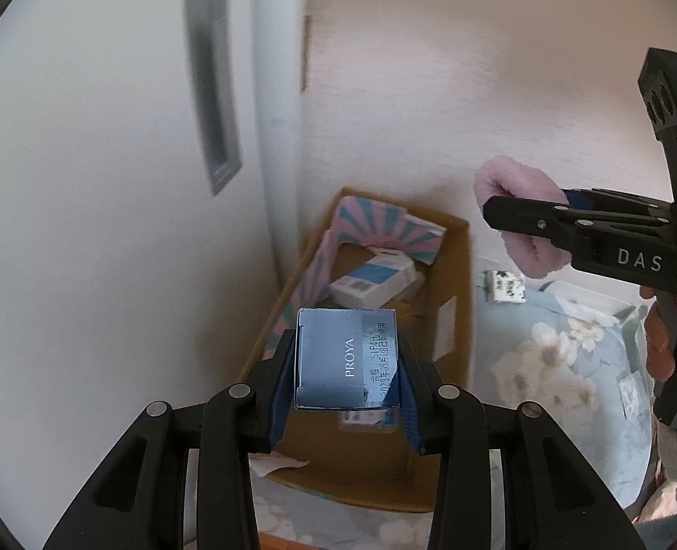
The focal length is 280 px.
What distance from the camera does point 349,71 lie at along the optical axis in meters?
0.235

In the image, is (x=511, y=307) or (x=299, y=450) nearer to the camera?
(x=299, y=450)

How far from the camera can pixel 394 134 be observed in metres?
0.279

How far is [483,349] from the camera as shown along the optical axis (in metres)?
0.352

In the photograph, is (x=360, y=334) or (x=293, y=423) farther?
(x=293, y=423)

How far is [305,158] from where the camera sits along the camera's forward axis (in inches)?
12.83

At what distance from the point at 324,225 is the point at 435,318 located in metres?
0.179

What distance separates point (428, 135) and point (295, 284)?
8.36 inches

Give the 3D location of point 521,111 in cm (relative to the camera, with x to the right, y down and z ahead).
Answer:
(18.7, -16.8, 21.2)

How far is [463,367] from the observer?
9.32 inches

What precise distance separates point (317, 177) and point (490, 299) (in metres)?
0.305

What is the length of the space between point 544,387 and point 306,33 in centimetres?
53.7

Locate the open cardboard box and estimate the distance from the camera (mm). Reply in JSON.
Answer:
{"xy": [455, 266], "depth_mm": 336}

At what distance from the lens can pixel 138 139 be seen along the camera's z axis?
0.138m

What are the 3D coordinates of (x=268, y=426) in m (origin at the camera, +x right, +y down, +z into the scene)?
(-0.019, 0.041, 0.067)

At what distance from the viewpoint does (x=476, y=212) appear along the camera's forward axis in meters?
0.323

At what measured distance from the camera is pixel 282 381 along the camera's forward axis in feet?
0.279

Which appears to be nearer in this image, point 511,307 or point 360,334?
point 360,334

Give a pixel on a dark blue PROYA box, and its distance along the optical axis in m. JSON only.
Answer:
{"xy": [347, 358], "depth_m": 0.098}
